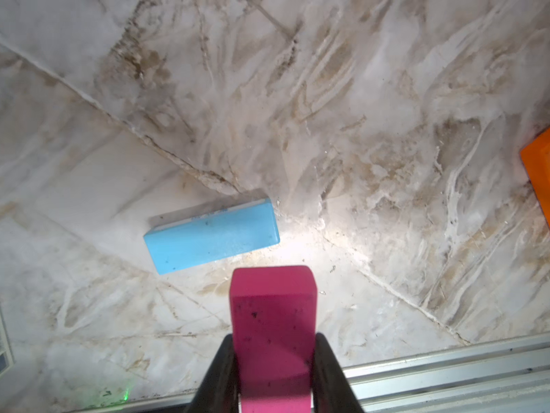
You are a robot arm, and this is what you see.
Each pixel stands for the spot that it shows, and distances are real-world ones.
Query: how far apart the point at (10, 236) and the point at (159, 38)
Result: 15.8 centimetres.
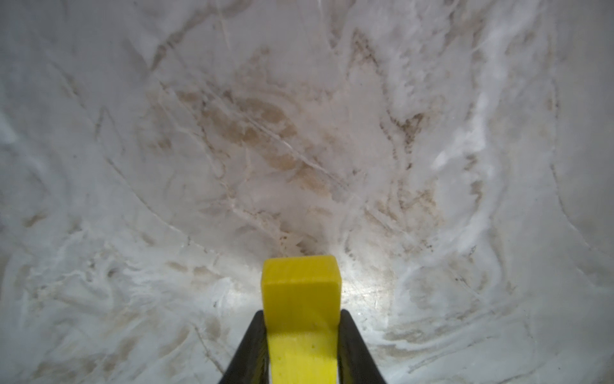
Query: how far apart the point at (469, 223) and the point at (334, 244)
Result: 6.8 centimetres.
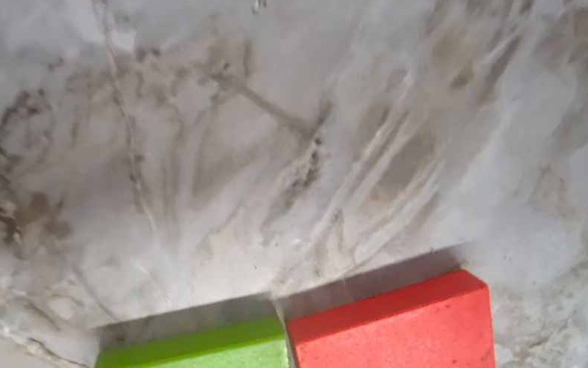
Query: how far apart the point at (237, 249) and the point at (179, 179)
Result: 2.7 centimetres.
